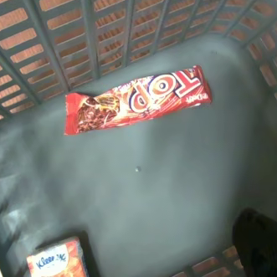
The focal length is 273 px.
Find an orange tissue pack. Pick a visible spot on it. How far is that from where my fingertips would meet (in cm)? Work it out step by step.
Where the fingertips would meet: pixel (100, 222), depth ≈ 9.5 cm
Orange tissue pack: pixel (57, 261), depth ≈ 27.4 cm
Forward = object depth - fingertip depth = 27.4 - 9.5 = 17.9 cm
Right of the fingertips ≈ -4.5 cm
Down from the fingertips ≈ 10.3 cm
Total distance = √(forward² + right² + down²) = √(17.9² + (-4.5)² + 10.3²) = 21.1 cm
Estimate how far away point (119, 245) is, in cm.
30.2
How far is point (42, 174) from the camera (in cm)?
31.5
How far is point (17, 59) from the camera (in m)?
0.215
